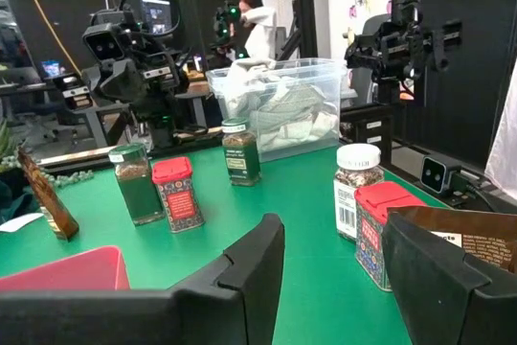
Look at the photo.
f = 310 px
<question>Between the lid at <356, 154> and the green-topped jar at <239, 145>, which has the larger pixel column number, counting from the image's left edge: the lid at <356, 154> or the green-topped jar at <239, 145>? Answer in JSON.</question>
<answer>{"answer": "the lid"}</answer>
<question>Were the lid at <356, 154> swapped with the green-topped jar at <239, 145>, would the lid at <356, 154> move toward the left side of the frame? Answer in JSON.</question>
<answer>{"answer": "yes"}</answer>
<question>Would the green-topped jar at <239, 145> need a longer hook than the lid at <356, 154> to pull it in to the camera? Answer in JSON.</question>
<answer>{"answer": "yes"}</answer>
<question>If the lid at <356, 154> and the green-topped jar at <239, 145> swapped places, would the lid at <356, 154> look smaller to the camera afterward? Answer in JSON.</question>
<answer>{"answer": "yes"}</answer>
